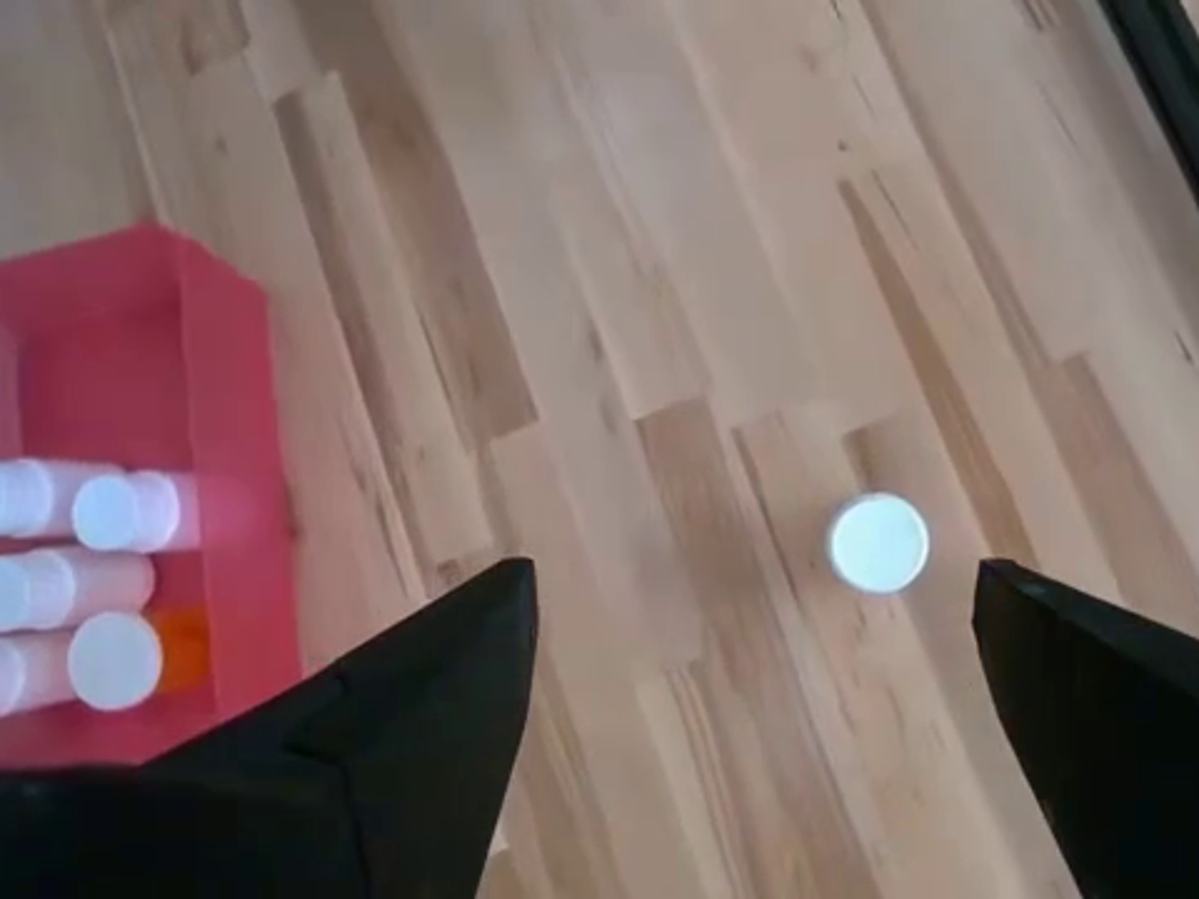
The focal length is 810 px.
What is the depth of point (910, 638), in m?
0.37
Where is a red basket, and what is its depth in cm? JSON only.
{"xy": [81, 350], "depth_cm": 46.4}
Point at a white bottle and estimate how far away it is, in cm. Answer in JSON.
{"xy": [36, 590], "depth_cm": 38.0}
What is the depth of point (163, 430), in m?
0.45
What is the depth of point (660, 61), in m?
0.41
